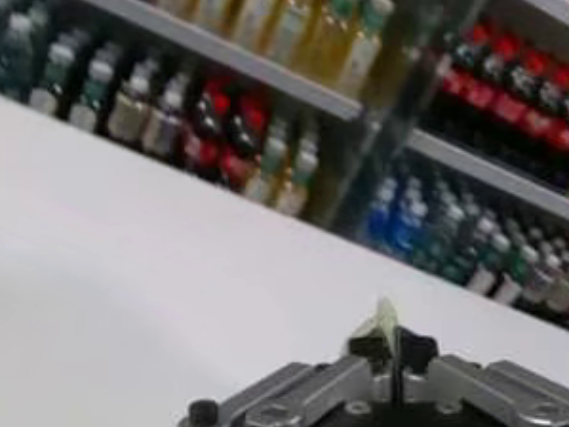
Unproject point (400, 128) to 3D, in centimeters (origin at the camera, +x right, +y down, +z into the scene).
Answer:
(22.2, -16.1, 117.3)

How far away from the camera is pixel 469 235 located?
4.486 ft

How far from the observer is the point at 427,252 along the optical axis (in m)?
1.381

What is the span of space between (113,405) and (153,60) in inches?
44.17

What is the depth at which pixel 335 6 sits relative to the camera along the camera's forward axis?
1177 mm

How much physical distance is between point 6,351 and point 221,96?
1.010m

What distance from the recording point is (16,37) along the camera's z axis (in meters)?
1.181

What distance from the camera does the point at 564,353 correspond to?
0.550 metres

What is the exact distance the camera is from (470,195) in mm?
1508

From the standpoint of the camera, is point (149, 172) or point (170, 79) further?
point (170, 79)

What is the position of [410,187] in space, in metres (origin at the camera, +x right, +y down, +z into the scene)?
(0.292, -0.059, 1.429)

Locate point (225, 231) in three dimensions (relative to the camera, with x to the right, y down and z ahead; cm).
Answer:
(-4.3, 1.3, 48.0)

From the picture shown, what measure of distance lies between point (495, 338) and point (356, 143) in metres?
0.721

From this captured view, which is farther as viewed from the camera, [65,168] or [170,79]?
[170,79]

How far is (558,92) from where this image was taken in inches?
49.28

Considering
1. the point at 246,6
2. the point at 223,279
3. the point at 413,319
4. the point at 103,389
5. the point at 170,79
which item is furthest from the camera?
the point at 170,79

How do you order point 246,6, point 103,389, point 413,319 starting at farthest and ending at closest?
point 246,6, point 413,319, point 103,389

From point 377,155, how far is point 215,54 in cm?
35.5

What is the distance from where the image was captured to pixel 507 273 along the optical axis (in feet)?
4.644

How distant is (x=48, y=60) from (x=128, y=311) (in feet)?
3.164

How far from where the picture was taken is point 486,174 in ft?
4.159

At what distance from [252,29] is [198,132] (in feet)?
0.747
